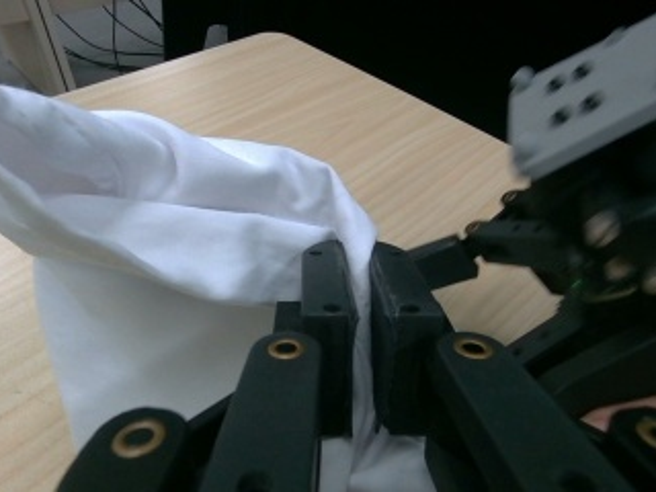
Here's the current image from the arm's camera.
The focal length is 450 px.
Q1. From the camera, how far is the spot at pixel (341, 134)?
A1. Roughly 35.8 cm.

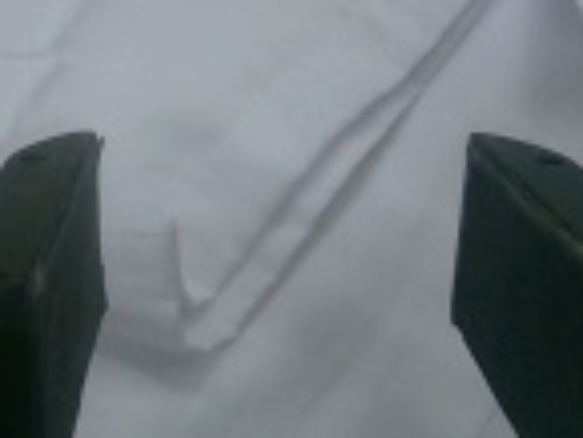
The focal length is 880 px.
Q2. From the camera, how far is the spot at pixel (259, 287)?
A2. Roughly 15.1 cm.

